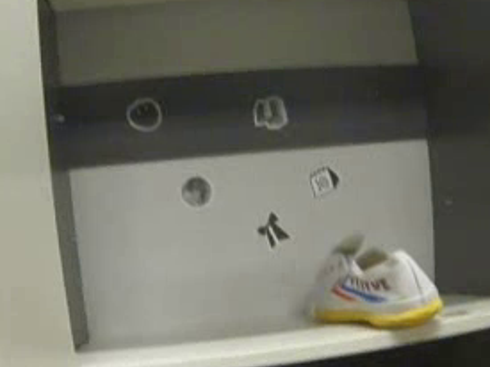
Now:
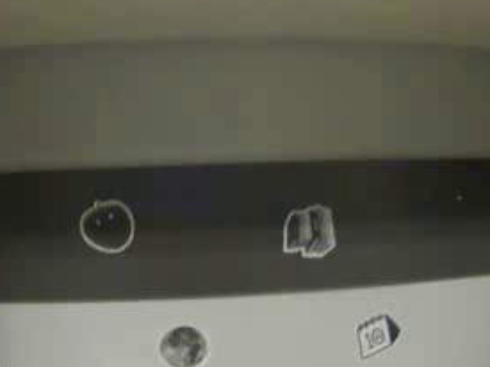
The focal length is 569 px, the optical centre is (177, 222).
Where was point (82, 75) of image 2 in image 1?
[121, 21]
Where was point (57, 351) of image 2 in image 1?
[113, 199]
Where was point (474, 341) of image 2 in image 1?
[392, 186]
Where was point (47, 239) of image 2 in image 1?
[105, 125]
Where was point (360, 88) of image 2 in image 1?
[300, 23]
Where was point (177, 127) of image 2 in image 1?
[183, 51]
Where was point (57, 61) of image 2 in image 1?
[104, 13]
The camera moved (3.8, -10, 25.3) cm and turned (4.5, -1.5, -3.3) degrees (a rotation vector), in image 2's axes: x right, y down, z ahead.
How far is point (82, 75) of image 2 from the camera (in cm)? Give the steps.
Same point in image 1: (121, 21)
Lens distortion: too large to triangulate
Depth by eye ~ 43.4 cm
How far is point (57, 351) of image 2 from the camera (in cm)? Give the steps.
Same point in image 1: (113, 199)
Lens distortion: too large to triangulate
Depth by eye ~ 45.5 cm
